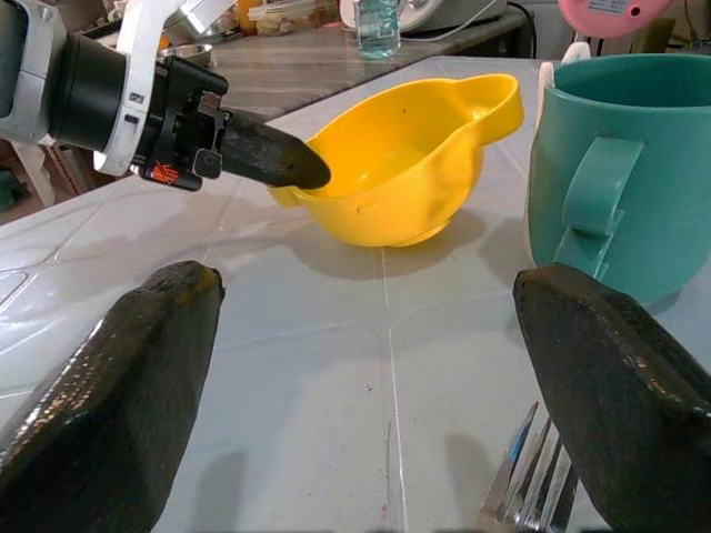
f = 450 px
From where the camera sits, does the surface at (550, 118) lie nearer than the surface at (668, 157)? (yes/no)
No.
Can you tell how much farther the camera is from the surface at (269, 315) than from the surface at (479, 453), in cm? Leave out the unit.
7.3
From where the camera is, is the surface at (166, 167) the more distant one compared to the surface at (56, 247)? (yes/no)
No.
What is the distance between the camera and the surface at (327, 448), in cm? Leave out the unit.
16.3
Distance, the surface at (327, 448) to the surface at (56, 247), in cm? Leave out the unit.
26.3
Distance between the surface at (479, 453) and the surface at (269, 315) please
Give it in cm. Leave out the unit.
12.0
